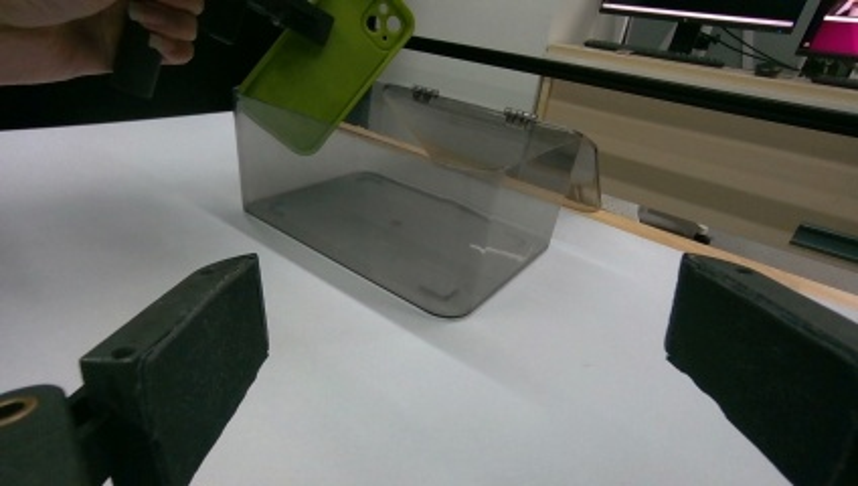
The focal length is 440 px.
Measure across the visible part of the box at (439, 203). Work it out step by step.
Real span ≈ 25.4 cm
Endpoints: (238, 151), (552, 233)
Span in pixels = √((552 - 238)² + (233 - 151)²) = 325 px
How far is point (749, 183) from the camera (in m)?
1.223
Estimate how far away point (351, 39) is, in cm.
35.3
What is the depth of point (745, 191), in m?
1.237
